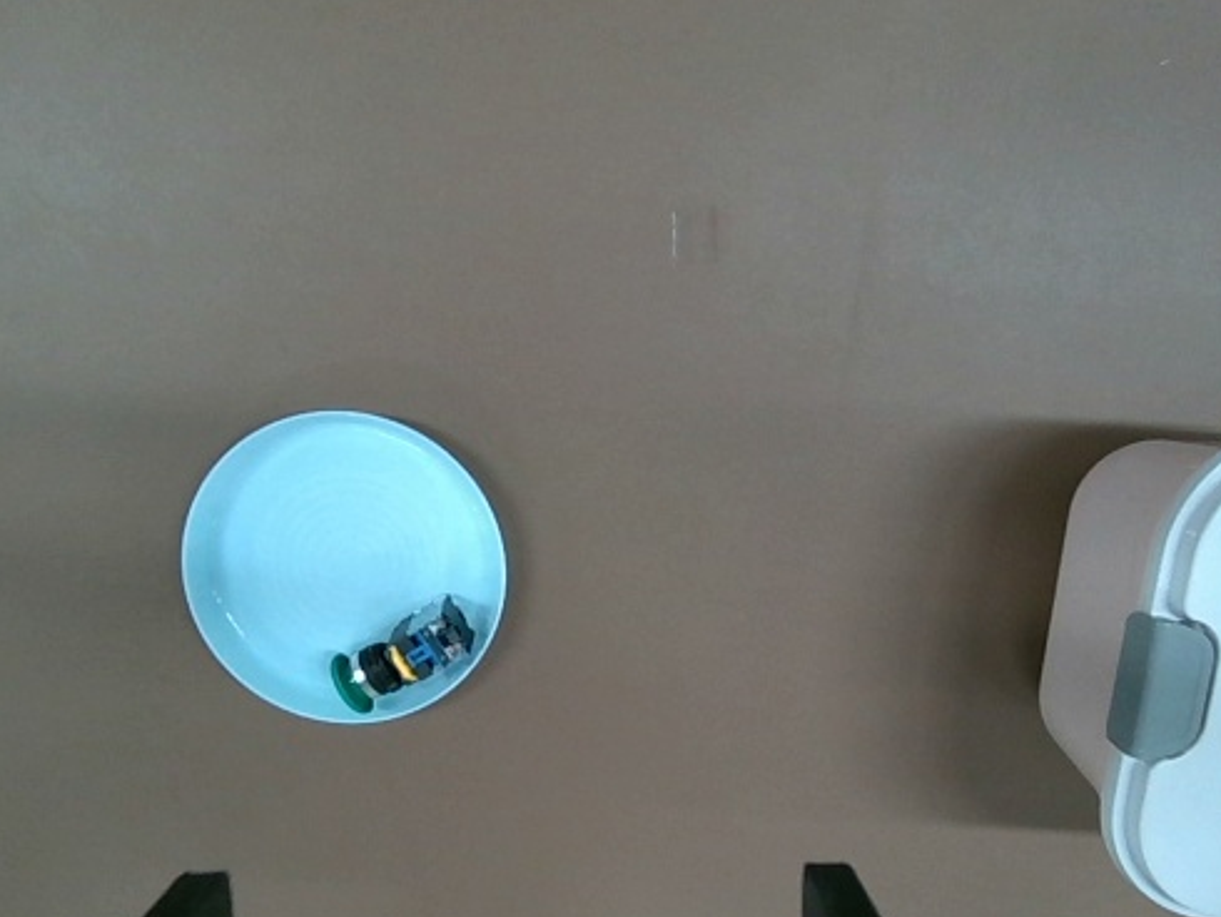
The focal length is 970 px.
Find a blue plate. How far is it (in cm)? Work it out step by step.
Position in the image: (290, 536)
Endpoints: (183, 568), (507, 568)
Apparent size = 507 - 183 = 324 px
True size ≈ 18.9 cm
Depth = focal length × true size / apparent size = 970 × 18.9 / 324 = 56.6 cm
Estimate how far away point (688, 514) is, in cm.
56.5
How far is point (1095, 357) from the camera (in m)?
0.54
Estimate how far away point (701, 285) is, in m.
0.54
